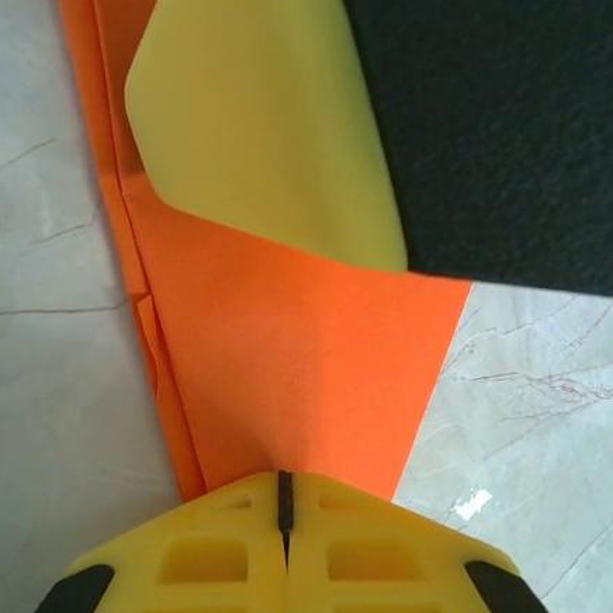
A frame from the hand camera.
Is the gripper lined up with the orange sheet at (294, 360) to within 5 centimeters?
yes
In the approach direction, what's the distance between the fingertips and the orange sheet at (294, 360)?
approx. 1.3 centimeters
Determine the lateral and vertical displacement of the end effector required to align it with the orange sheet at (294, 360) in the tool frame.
0.1 centimeters right; 2.0 centimeters up
